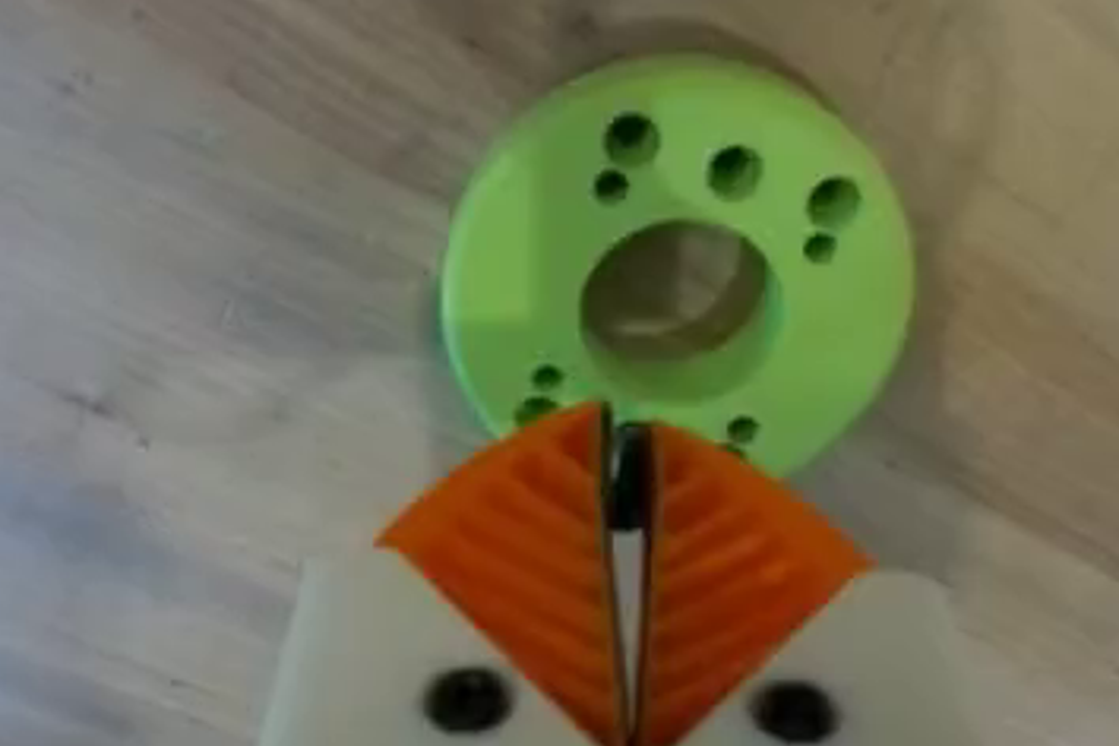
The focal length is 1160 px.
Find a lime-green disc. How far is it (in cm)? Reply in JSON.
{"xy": [674, 140], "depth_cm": 19.9}
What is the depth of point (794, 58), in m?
0.213
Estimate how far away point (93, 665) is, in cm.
27.2
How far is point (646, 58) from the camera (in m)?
0.208
